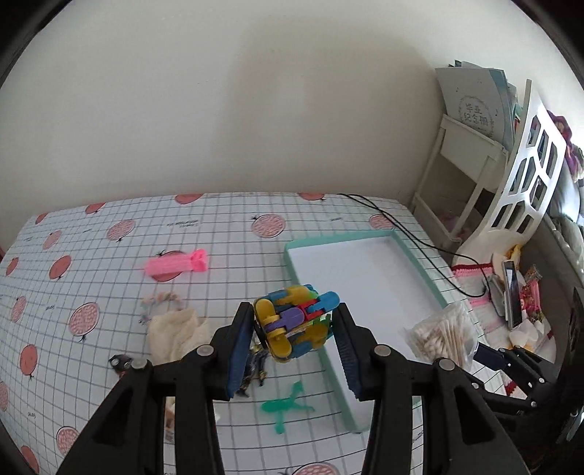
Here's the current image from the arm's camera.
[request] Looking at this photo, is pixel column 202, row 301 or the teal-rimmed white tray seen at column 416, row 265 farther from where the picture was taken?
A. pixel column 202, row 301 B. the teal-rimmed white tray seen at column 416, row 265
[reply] B
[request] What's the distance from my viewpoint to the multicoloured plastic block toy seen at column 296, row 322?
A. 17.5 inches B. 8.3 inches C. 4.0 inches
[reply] C
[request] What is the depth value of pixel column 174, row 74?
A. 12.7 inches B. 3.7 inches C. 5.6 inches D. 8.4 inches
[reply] A
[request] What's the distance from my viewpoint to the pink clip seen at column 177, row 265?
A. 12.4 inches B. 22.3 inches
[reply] A
